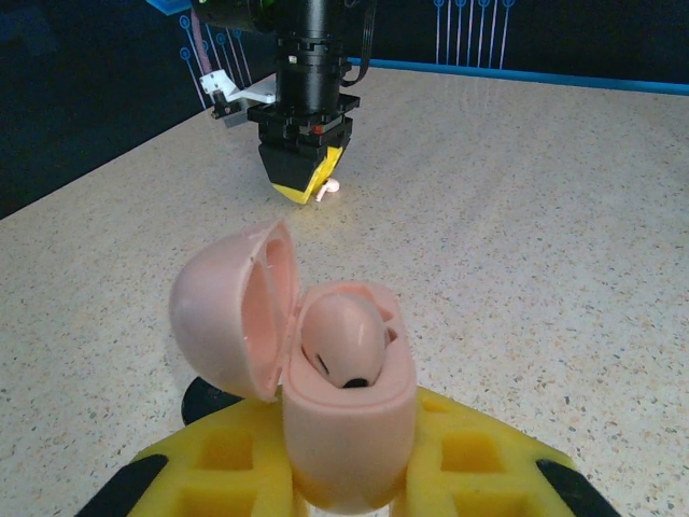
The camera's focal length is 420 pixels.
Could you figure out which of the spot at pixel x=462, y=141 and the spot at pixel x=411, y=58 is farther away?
The spot at pixel x=411, y=58.
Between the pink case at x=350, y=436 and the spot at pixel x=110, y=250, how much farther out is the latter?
36.6 cm.
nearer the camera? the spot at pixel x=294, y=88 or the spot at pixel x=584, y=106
The spot at pixel x=294, y=88.
